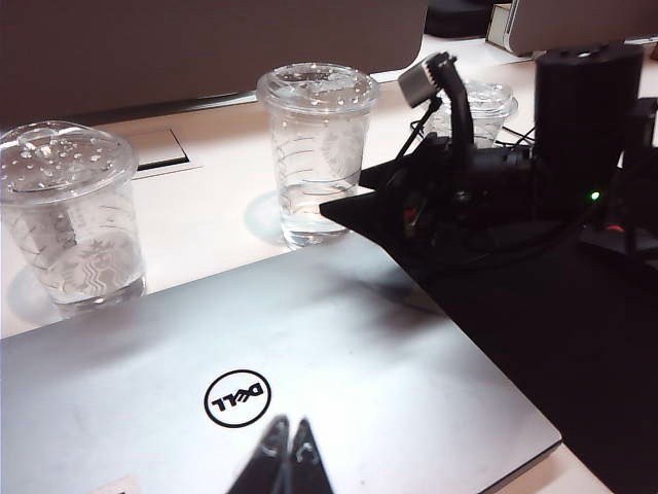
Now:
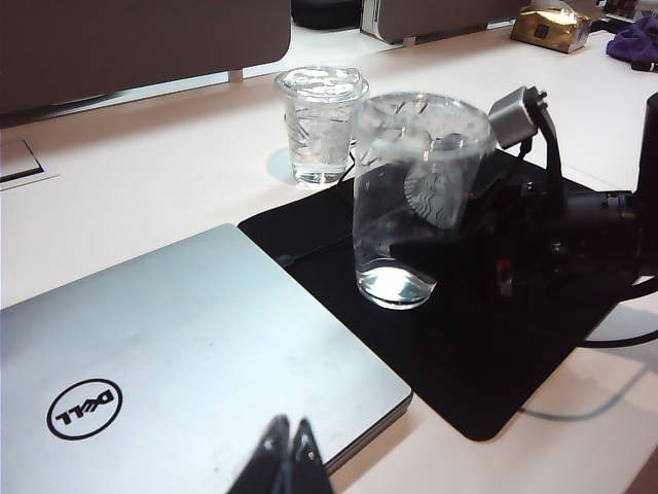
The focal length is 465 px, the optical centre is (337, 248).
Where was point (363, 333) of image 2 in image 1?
[500, 364]
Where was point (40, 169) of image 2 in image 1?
[186, 159]
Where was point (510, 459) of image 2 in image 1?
out of view
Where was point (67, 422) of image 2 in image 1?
[222, 409]
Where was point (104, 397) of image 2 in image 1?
[254, 389]
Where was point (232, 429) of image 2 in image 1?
[375, 444]
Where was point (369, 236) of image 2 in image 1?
moved
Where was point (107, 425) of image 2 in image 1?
[258, 417]
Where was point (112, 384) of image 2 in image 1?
[261, 377]
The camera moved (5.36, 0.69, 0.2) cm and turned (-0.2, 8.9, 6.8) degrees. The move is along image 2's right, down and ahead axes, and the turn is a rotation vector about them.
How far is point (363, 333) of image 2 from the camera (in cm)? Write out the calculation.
Match in image 1: (500, 364)
Lens distortion: small
With the camera's turn undone = (500, 364) rotated by (0.2, -8.9, -6.8) degrees = (434, 342)
Parallax in x = 434 − 363 = 71 px
Pixels from centre = 434 − 337 = 97 px
Depth = (focal length × move right − pixels from centre × move ahead) ÷ parallax = (465 × 5.36 − 97 × 0.2) ÷ 71 = (2492.4 − 19.4) ÷ 71 = 2473 ÷ 71 = 34.8 cm
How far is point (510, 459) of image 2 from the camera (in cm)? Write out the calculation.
Match in image 1: out of view, so can't triangulate
Depth ≈ 28.5 cm
